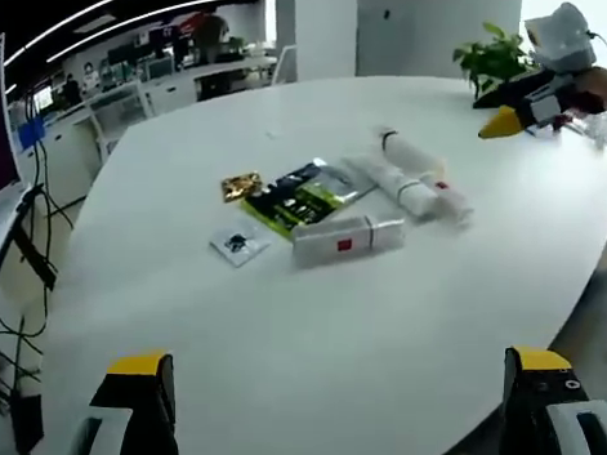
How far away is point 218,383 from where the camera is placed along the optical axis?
19.0cm

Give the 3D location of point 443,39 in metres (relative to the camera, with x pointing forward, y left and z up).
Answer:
(2.062, -1.385, 1.989)

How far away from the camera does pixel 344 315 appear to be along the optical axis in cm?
23.2

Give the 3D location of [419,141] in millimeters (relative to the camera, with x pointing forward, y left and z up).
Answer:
(514, -239, 183)

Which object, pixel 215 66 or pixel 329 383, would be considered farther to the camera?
pixel 215 66

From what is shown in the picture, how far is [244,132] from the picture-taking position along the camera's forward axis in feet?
2.00

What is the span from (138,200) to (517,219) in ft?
2.01

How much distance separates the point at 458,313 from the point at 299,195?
251mm

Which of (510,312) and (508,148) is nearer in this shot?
(510,312)

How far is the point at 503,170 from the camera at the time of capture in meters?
0.41

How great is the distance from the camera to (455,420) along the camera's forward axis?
14.2 cm

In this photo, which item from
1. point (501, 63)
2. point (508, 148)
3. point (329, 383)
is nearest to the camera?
point (329, 383)

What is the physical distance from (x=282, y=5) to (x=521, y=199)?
3.08 m

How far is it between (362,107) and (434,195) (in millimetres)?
498

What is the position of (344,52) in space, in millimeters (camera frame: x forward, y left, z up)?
(2567, -398, 1956)

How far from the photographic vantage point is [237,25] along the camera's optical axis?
3515 mm

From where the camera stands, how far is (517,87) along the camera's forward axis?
0.739 feet

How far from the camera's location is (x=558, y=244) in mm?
256

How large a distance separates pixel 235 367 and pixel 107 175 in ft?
1.94

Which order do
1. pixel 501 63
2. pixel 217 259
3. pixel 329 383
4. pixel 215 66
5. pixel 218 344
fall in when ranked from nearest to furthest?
pixel 329 383 → pixel 218 344 → pixel 217 259 → pixel 501 63 → pixel 215 66

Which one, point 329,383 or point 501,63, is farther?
point 501,63

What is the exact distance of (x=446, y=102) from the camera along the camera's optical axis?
796 mm

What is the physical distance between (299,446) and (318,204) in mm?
281
